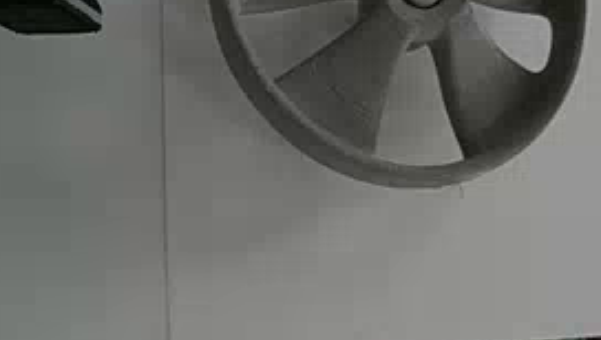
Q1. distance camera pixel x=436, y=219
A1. 17.0 inches

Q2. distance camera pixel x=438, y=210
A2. 17.0 inches

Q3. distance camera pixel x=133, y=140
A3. 16.5 inches

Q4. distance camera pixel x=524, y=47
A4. 17.6 inches

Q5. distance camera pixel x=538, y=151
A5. 17.4 inches

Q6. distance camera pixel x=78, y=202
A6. 16.2 inches

